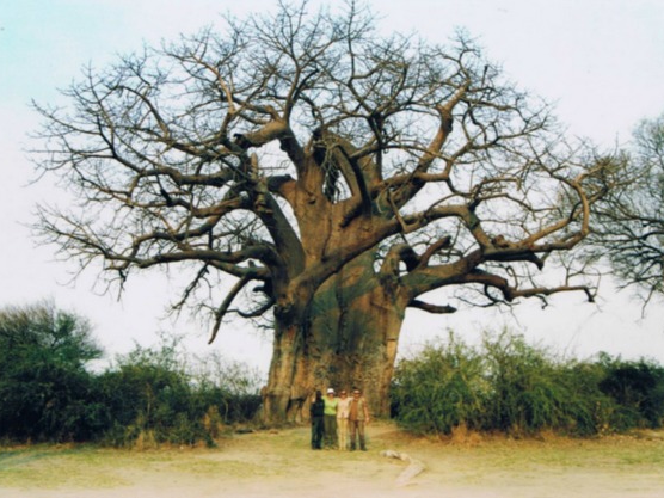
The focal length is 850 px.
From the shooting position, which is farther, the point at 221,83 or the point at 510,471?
the point at 221,83

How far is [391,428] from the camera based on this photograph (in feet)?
59.6

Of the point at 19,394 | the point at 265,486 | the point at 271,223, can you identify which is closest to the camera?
the point at 265,486

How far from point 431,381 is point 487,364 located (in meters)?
1.15

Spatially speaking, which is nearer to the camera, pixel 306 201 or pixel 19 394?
pixel 19 394

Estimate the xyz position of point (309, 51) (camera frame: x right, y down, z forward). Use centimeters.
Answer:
(-46, -407, 1761)

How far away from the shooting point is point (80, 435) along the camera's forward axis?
16105 millimetres

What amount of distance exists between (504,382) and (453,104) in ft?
20.8

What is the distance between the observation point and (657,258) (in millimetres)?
24258

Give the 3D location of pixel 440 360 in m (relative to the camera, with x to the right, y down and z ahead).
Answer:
(2.13, 2.19, 16.81)

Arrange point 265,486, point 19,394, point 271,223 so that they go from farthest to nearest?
point 271,223 > point 19,394 > point 265,486

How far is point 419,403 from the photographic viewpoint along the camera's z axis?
16351 mm

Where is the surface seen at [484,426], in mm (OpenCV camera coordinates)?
(2887, 3374, 16169)

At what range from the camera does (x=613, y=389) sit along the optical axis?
18604 mm

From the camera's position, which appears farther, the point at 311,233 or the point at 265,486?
the point at 311,233

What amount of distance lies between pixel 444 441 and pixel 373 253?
7472 millimetres

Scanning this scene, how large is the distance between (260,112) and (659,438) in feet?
35.0

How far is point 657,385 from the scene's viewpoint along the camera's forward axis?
66.6 ft

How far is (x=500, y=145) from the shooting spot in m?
18.8

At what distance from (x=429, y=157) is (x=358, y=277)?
3939 millimetres

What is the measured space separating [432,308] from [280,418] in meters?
5.49

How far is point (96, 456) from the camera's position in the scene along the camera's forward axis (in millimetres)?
14592

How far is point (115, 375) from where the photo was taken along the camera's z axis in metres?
16.9
